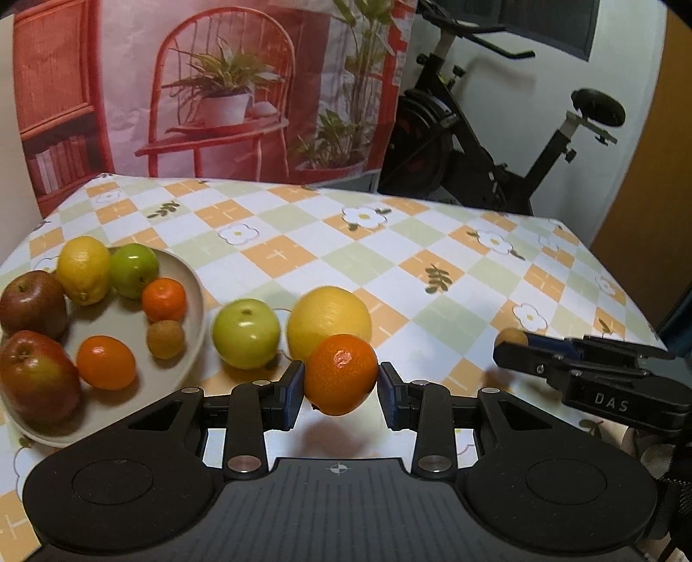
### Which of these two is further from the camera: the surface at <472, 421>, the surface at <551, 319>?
The surface at <551, 319>.

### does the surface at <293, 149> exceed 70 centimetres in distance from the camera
Yep.

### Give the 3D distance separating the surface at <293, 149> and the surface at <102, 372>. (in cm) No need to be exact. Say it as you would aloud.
Ninety-five centimetres.

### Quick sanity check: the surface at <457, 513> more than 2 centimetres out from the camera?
Yep.

